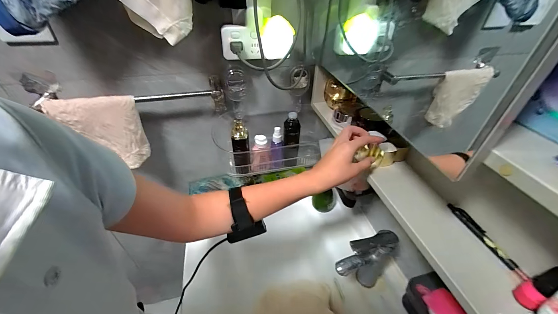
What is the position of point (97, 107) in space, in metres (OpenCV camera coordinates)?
(-0.390, -0.106, 0.507)

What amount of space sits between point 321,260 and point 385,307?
185 millimetres

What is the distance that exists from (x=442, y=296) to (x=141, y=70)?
28.48 inches

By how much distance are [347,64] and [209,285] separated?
68.1 centimetres

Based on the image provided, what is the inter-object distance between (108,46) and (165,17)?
18.7 cm

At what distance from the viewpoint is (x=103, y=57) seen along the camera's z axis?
0.509m

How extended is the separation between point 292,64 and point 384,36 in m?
0.227

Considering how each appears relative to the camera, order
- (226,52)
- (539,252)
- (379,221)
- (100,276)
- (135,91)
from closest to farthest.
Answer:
(100,276) < (539,252) < (226,52) < (135,91) < (379,221)

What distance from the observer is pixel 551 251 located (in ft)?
0.954

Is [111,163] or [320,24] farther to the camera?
[320,24]

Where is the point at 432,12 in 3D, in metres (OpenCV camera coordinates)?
(0.352, -0.331, 0.541)

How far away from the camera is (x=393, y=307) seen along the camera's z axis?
525 millimetres

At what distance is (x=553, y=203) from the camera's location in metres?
0.191

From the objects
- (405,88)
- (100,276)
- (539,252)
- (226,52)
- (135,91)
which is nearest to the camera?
(100,276)

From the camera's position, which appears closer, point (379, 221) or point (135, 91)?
point (135, 91)

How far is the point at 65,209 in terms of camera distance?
0.192 meters

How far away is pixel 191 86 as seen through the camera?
588 millimetres

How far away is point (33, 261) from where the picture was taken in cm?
16.7

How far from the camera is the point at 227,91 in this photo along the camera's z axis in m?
0.590

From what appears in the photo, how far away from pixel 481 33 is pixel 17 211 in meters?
1.048

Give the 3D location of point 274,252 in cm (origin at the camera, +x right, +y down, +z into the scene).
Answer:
(-1.4, 31.1, 76.5)

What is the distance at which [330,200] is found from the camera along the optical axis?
71.8cm
